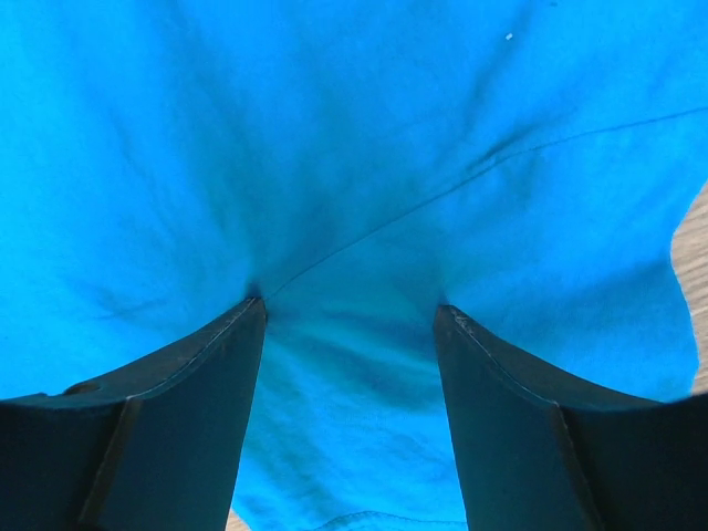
Find the distance between the point at (415,170) and the camera. Report lengths in inches. Number only.

5.4

Does the point at (642,111) fall at a range of less than 7 inches from the camera?

yes

I need the actual distance from the point at (415,170) to the point at (408,391), not the on-screen one. Report lengths in inches. Number only.

3.1

Which is the more distant of the point at (408,391) and the point at (240,49)?

point at (408,391)

How distant is the point at (605,160) from the point at (240,49)? Report lengths in inches. Number only.

4.6

